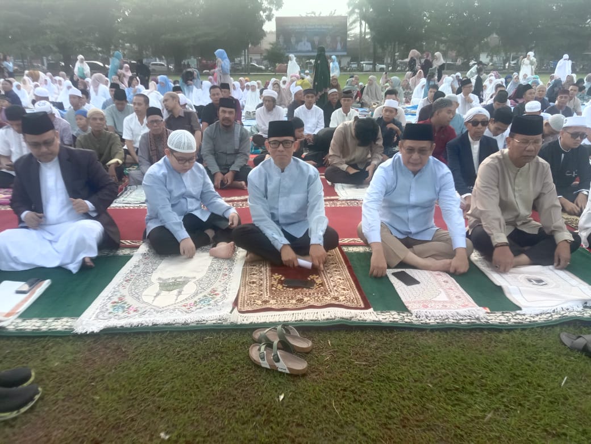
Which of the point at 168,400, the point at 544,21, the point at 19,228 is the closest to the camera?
the point at 168,400

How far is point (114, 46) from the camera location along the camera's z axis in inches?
1218

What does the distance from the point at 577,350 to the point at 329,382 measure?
1.24m

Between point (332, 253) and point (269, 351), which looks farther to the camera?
point (332, 253)

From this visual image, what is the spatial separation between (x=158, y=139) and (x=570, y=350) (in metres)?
4.27

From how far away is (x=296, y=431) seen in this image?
1526 mm

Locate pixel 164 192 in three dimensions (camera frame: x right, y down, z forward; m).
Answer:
(-0.97, -0.22, 2.96)

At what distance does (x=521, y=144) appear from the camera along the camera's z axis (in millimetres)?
2660

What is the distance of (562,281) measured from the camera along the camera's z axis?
2545 millimetres

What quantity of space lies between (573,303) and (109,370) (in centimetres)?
251

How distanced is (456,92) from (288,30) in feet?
83.2

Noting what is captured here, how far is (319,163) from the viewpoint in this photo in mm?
5941

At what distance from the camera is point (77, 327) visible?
6.80 feet

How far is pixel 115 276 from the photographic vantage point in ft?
8.64

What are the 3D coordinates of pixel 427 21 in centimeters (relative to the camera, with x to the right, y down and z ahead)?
(1193, -1817, 3616)

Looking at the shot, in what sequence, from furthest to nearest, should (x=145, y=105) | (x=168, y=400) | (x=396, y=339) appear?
(x=145, y=105), (x=396, y=339), (x=168, y=400)

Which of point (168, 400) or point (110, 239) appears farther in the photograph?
point (110, 239)

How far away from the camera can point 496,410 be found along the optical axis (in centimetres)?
163

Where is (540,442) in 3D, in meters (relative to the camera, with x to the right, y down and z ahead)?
(0.91, 0.82, 1.49)

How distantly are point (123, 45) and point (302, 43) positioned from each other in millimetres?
14517

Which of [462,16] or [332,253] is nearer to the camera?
[332,253]

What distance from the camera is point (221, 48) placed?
3209cm

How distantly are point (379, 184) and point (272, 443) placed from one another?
179cm
